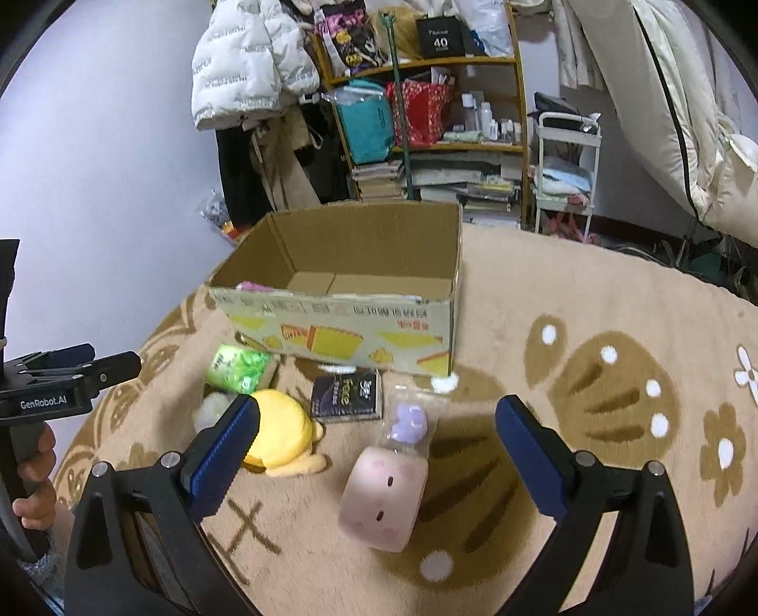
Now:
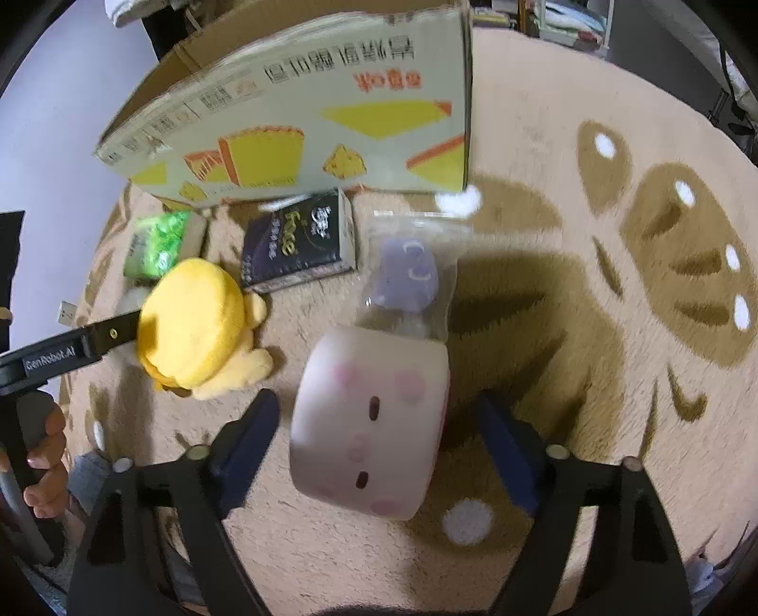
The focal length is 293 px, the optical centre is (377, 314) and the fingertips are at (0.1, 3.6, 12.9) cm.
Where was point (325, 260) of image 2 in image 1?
[366, 411]
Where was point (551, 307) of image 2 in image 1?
[491, 444]
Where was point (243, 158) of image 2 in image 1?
[321, 339]
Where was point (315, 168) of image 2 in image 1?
[364, 355]
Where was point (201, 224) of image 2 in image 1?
[274, 365]
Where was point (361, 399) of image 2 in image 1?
[384, 476]
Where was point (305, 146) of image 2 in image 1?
[362, 344]
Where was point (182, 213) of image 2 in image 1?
[264, 355]
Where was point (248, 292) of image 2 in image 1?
[314, 420]
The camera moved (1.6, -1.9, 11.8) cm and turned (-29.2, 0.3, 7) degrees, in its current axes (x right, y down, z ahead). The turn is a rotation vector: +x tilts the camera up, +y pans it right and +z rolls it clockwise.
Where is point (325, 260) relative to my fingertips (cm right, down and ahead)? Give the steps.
In image 1: (366, 411)
Lens distortion: small
Corrected for the turn = (366, 411) rotated by (29.2, -0.3, -7) degrees = (367, 259)
Parallax in x = 367 - 325 = 42 px
Pixels from centre = 367 - 377 = -10 px
Depth = (focal length × move right - pixels from centre × move ahead) / parallax = (293 × 1.6 - (-10) × 11.8) / 42 = (468.8 - (-118)) / 42 = 586.8 / 42 = 14.0 cm
Right of the camera ≈ -2.6 cm
Down from the camera ≈ -2.7 cm
Offset = (right, down, depth) - fingertips = (-2.6, -2.7, 14.0) - (0.1, 3.6, 12.9) = (-2.7, -6.3, 1.1) cm
Between the fingers? no
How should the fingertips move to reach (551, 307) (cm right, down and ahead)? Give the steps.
In image 1: (491, 444)
Lens distortion: noticeable, but triangulation still works here
Corrected for the turn = (491, 444) rotated by (29.2, -0.3, -7) degrees = (486, 274)
Parallax in x = 486 - 551 = -65 px
Pixels from centre = 486 - 377 = 109 px
Depth = (focal length × move right - pixels from centre × move ahead) / parallax = (293 × 1.6 - 109 × 11.8) / (-65) = (468.8 - 1286.2) / (-65) = -817.4 / (-65) = 12.6 cm
Right of the camera ≈ 8.6 cm
Down from the camera ≈ -0.3 cm
Offset = (right, down, depth) - fingertips = (8.6, -0.3, 12.6) - (0.1, 3.6, 12.9) = (8.5, -3.9, -0.3) cm
Between the fingers? no
